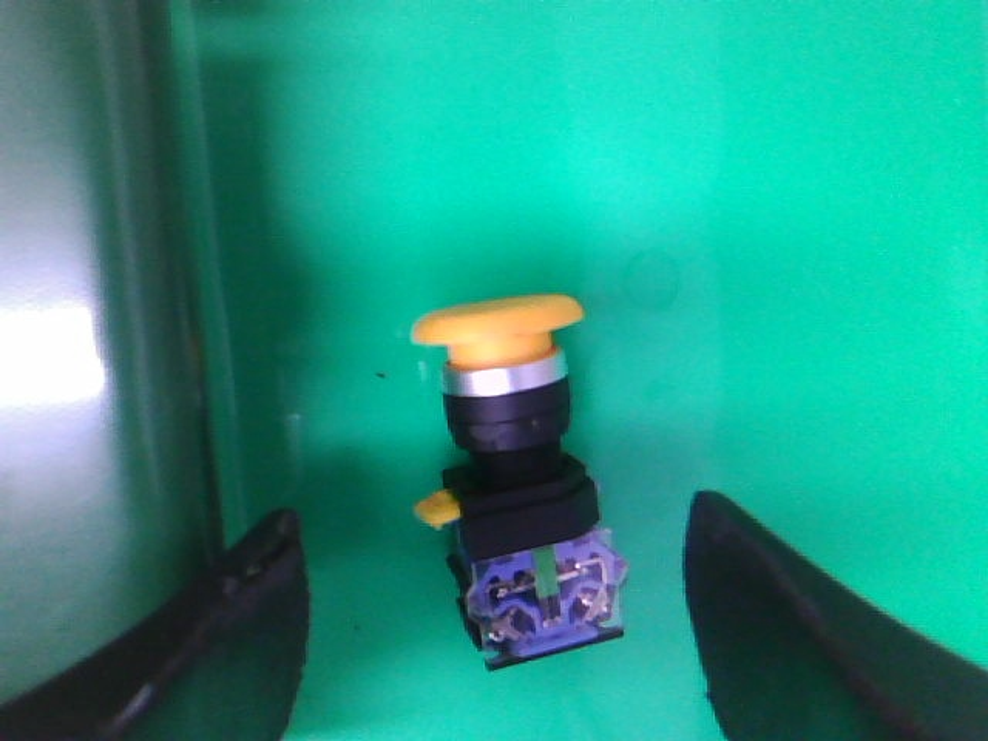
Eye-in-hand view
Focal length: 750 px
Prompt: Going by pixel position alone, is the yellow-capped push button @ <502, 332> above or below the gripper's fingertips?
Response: above

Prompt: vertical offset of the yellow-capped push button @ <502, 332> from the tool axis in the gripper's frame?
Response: up 1.1 inches

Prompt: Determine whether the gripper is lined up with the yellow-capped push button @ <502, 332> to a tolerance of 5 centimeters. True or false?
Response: true

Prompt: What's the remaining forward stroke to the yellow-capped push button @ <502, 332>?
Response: 1.2 inches

